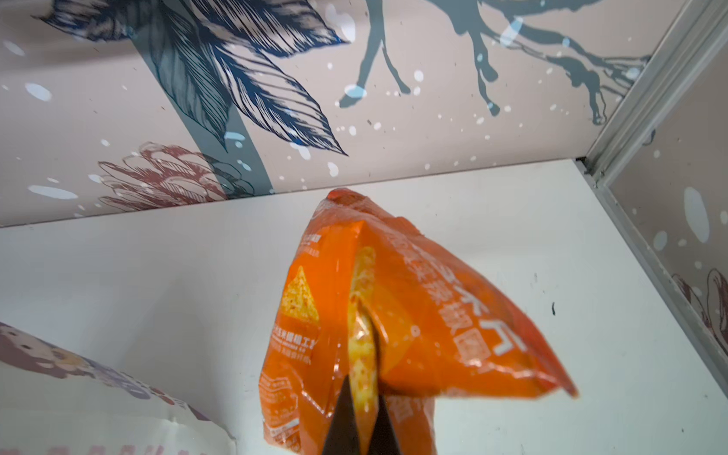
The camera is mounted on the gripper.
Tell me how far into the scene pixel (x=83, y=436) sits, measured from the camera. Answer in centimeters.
17.5 cm
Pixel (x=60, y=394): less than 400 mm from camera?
yep
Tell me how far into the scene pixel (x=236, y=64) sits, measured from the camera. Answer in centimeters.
36.1 cm
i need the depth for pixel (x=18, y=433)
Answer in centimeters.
14.7 cm
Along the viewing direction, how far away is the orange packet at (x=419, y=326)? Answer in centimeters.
7.1 cm
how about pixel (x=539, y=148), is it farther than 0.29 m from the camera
yep
